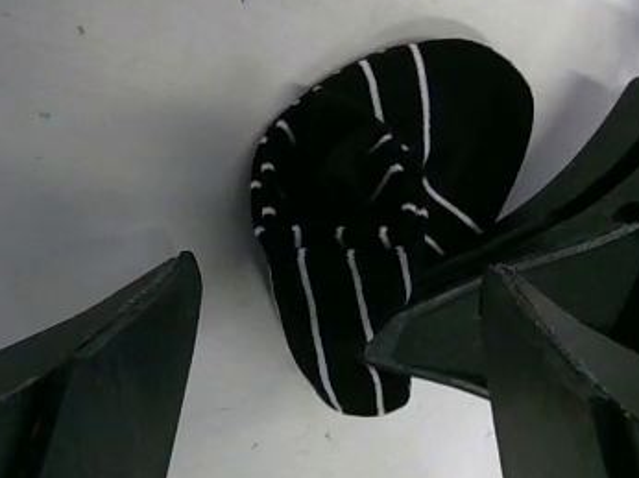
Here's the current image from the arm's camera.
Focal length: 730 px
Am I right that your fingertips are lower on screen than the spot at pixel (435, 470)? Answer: No.
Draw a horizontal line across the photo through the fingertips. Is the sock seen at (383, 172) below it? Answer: No.
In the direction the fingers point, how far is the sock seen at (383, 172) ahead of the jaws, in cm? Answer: The sock seen at (383, 172): 3.3 cm.
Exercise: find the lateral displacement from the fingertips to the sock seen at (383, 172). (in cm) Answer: Approximately 0.9 cm right.
